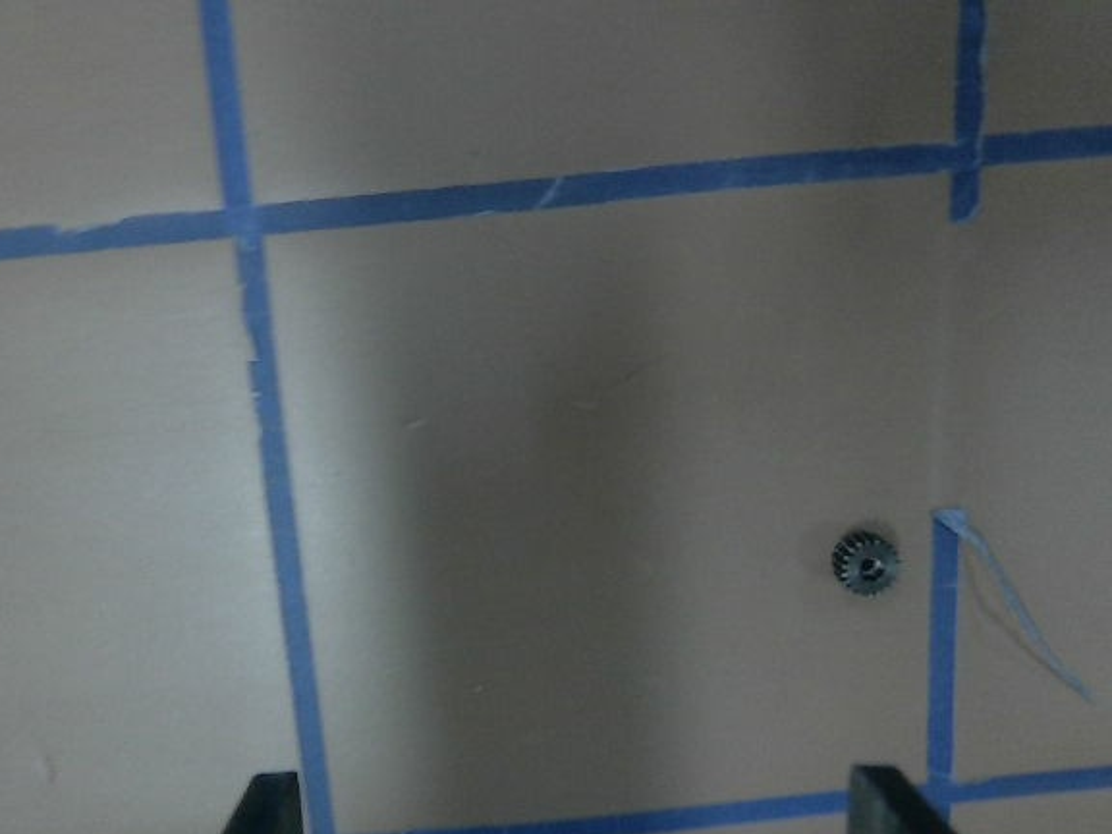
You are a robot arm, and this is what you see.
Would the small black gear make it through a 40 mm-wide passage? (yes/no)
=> yes
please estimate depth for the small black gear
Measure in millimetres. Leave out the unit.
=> 326
